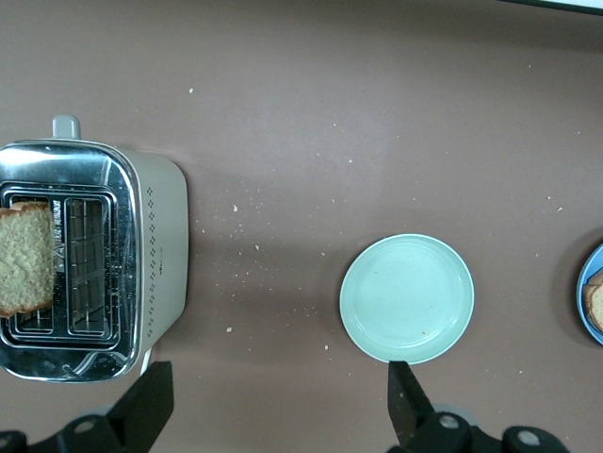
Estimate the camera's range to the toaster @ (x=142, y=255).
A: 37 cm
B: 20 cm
A: 37 cm
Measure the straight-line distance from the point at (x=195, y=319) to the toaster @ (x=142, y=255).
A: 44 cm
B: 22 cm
B: 22 cm
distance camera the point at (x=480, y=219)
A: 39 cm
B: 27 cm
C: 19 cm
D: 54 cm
D: 54 cm
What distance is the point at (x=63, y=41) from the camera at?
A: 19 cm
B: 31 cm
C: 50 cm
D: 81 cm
C: 50 cm
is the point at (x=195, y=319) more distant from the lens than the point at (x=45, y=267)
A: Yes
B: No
A: Yes
